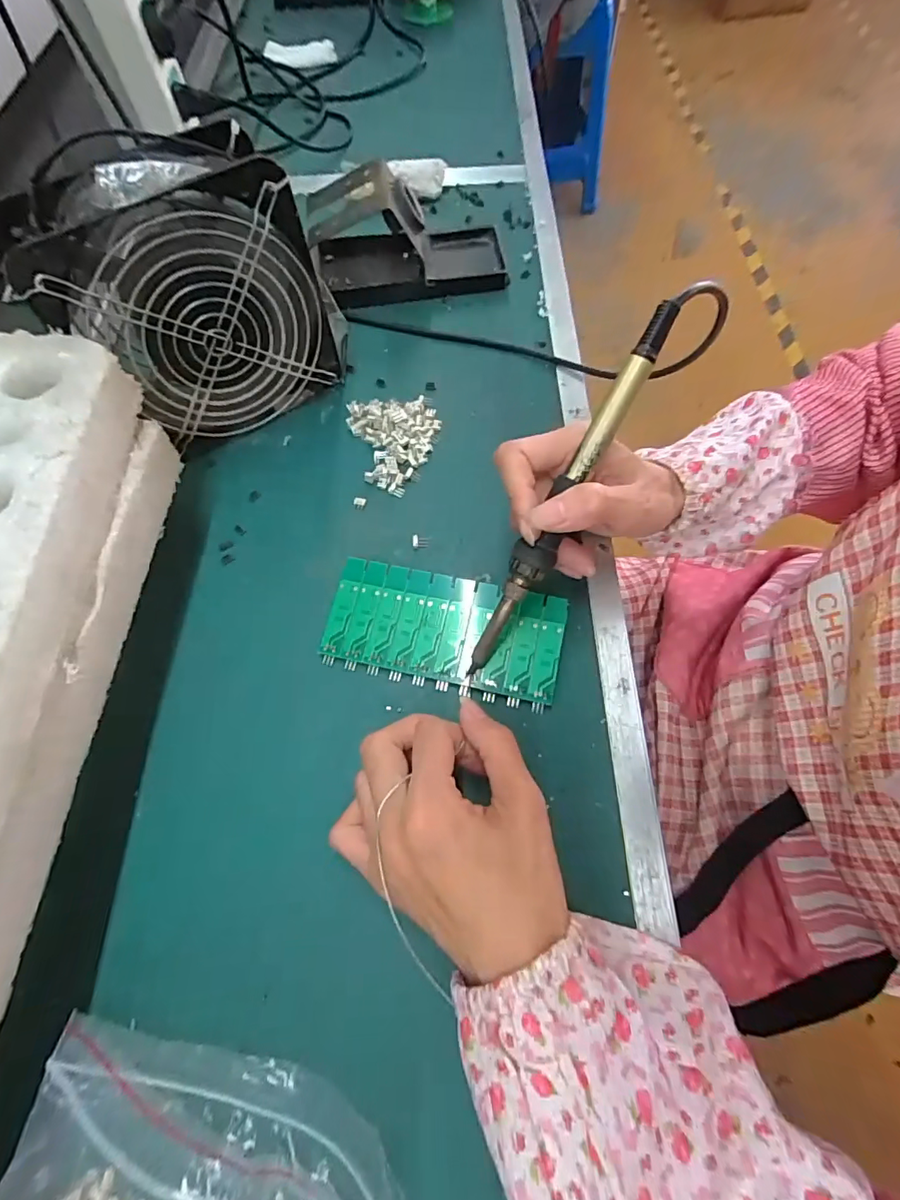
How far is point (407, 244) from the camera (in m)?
0.369
